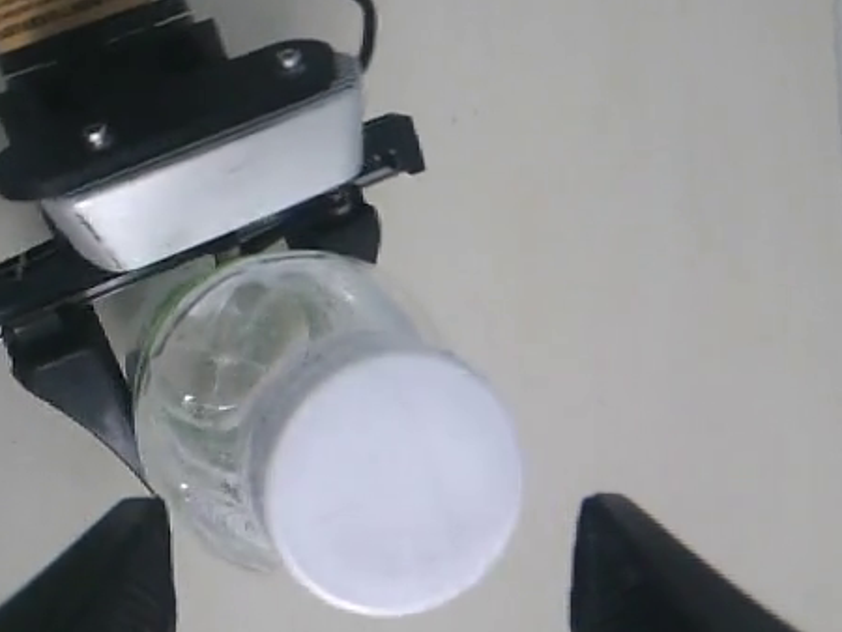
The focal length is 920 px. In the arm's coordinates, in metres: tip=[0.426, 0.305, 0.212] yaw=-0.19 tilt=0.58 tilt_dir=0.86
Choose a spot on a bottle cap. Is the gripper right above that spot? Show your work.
Bottle cap: pixel (388, 483)
Where the gripper would land: (357, 560)
Gap right in the image ~ 0.003 m
Gap up in the image ~ 0.011 m
Image right, in the arm's axes = (cos(yaw), sin(yaw)) = (cos(-0.19), sin(-0.19)) = (0.982, -0.189)
Image up, in the arm's axes = (-sin(yaw), cos(yaw)) = (0.189, 0.982)
Move = gap right * image right + gap up * image up = 0.003 * (0.982, -0.189) + 0.011 * (0.189, 0.982) = (0.005, 0.010) m
Target = tip + move = (0.426, 0.305) + (0.005, 0.010) = (0.431, 0.315) m
Distance to move = sqrt(0.005**2 + 0.010**2) = 0.011 m
Lined up (within 0.02 m)? 0.011 < 0.02, so yes
